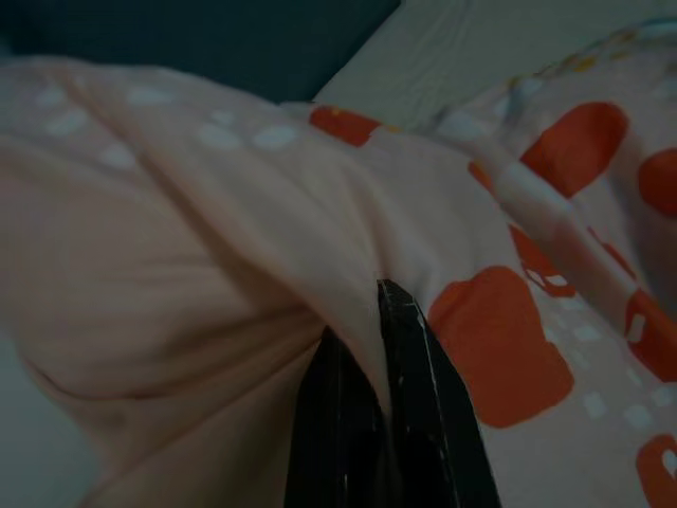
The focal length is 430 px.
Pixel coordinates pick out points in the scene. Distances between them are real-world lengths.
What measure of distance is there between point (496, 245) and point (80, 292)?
0.115 m

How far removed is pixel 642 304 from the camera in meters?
0.151

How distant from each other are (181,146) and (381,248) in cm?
5.5

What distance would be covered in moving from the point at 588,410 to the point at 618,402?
0.012 metres

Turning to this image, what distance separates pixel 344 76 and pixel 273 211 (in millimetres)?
610

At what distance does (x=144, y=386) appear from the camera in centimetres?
10.4

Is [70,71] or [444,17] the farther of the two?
[444,17]

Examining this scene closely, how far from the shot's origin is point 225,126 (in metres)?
0.113

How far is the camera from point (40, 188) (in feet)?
0.347

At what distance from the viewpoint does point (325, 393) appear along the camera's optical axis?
0.237 ft

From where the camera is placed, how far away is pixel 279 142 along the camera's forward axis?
116 millimetres

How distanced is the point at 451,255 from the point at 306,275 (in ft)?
0.144

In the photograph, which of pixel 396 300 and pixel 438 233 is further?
pixel 438 233

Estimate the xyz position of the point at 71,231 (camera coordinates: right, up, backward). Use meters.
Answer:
(-0.066, 0.005, -0.104)

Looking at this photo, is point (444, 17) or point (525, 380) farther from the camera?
point (444, 17)

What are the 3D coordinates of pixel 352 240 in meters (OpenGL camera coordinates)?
(0.003, 0.003, -0.108)

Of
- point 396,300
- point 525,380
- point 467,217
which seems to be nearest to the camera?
point 396,300

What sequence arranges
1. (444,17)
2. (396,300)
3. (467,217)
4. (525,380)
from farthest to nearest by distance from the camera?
(444,17)
(467,217)
(525,380)
(396,300)

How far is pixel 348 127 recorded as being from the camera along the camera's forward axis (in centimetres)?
16.7

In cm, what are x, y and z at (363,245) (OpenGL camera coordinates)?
(0.5, 0.2, -11.0)

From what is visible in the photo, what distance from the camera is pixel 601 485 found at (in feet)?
0.327

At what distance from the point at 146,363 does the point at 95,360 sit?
1.2 centimetres

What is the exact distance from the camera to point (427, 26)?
2.269 ft
